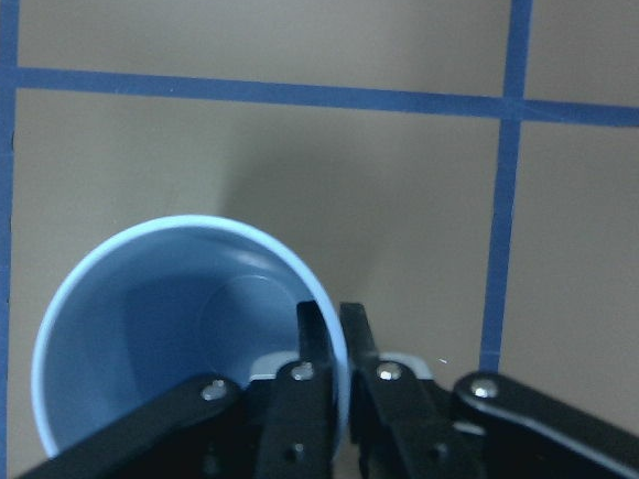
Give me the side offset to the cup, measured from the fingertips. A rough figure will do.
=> 6cm left.
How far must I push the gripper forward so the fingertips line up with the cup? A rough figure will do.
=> 5cm.
